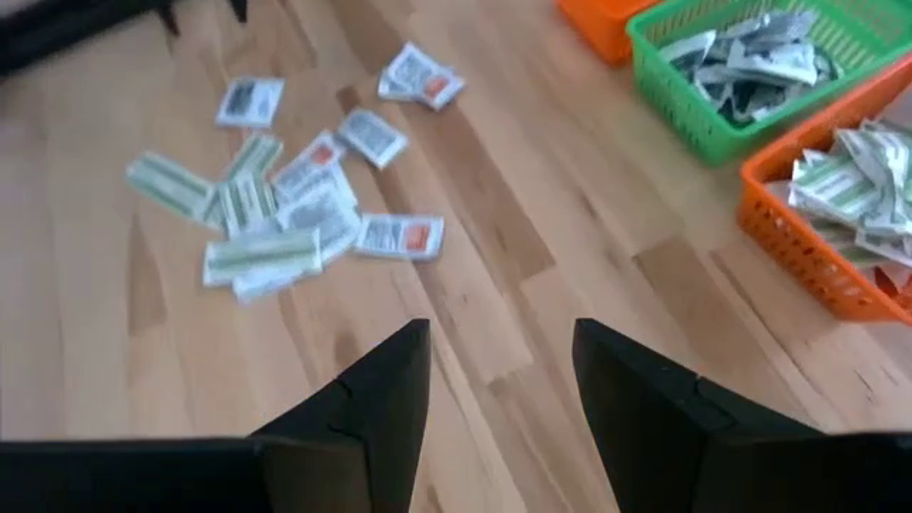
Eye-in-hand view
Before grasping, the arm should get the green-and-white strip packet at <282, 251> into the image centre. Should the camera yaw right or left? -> left
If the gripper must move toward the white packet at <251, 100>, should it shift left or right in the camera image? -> left
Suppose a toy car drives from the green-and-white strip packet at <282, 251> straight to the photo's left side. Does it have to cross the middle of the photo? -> no
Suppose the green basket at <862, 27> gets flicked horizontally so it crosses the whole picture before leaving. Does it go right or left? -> left
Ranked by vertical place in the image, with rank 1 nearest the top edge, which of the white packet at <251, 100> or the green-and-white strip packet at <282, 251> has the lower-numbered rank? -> the white packet
